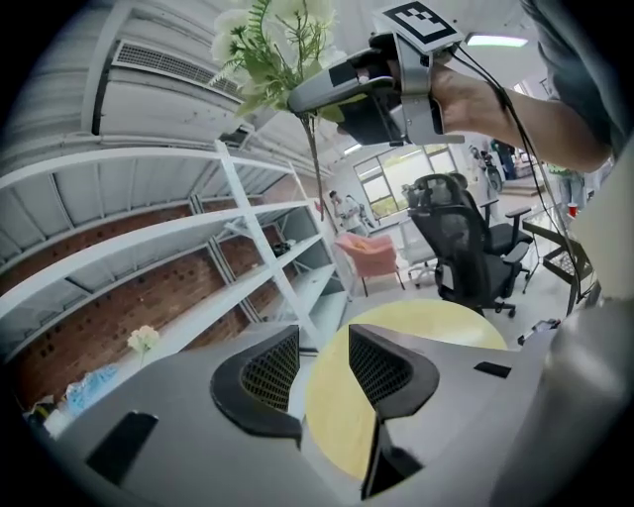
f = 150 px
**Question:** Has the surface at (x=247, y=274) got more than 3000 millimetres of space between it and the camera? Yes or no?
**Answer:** no

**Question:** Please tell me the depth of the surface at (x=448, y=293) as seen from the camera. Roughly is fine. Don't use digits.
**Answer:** seven hundred ninety-nine millimetres

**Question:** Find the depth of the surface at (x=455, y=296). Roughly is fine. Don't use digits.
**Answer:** seven hundred twenty-five millimetres

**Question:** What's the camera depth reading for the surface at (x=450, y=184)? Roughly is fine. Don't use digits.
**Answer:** four hundred ninety-six millimetres

